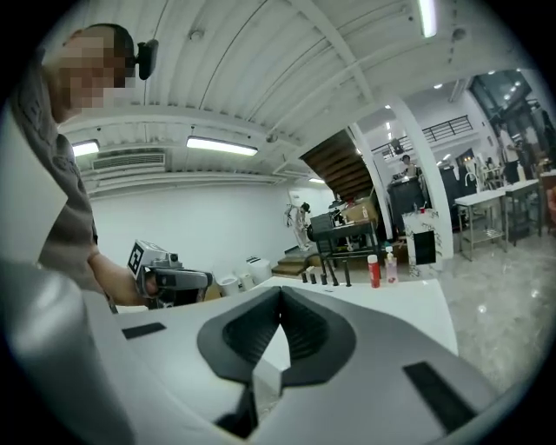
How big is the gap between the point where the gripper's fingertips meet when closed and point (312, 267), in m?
3.01

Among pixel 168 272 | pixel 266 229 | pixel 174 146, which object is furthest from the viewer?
pixel 266 229

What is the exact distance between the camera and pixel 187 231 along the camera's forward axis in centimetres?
232.8

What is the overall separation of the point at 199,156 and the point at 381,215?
368.0 centimetres

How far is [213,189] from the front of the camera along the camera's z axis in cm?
285.5

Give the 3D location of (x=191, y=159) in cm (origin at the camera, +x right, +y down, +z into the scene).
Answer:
(-176.8, -125.5, 218.5)

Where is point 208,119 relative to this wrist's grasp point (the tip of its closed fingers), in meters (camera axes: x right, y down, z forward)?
(-0.932, -1.390, 1.217)

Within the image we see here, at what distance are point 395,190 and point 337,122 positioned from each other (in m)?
1.56

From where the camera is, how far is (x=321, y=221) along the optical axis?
280.6 cm

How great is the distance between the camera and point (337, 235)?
194.7cm

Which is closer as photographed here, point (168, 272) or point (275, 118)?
point (168, 272)

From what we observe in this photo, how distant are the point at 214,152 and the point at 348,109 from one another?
2.72 meters

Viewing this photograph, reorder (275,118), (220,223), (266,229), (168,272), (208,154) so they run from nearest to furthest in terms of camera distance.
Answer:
1. (168,272)
2. (275,118)
3. (208,154)
4. (220,223)
5. (266,229)

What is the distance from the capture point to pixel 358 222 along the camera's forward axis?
6.578 feet

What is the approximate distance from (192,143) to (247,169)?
1818 mm

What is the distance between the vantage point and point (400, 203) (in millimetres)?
1717

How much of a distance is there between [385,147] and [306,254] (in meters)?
6.81

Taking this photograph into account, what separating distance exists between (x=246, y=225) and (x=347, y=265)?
2740mm

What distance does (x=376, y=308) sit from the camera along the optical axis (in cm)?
56.2

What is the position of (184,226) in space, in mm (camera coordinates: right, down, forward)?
(-1931, 77, 2316)

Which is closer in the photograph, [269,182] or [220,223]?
[220,223]

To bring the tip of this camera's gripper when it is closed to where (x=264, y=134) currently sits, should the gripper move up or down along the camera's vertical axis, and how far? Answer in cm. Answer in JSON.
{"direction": "up", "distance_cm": 153.2}

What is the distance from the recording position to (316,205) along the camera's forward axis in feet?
18.14

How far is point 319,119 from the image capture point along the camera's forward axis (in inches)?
82.13

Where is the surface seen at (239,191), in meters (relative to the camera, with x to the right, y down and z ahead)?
(-1.070, -0.805, 3.295)

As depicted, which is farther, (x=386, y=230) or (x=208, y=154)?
(x=208, y=154)

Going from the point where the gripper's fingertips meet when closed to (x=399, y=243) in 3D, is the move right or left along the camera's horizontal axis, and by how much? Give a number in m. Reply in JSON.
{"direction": "right", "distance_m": 1.933}
